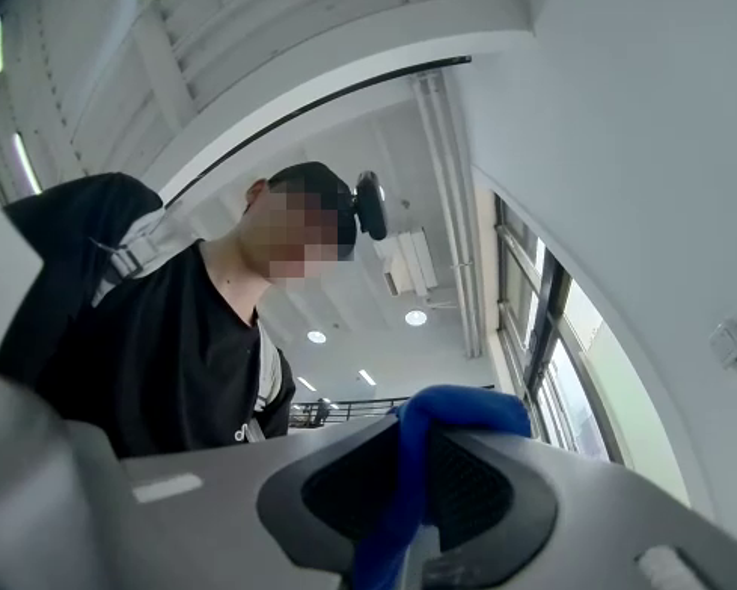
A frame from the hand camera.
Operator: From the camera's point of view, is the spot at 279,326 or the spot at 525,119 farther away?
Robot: the spot at 279,326
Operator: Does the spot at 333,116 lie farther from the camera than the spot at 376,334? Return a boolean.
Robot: false
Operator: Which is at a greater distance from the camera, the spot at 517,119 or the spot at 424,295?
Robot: the spot at 424,295
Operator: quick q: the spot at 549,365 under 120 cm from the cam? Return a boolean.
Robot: false
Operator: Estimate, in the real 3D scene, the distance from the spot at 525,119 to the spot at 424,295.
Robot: 441 cm
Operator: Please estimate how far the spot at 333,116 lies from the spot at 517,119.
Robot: 263 cm
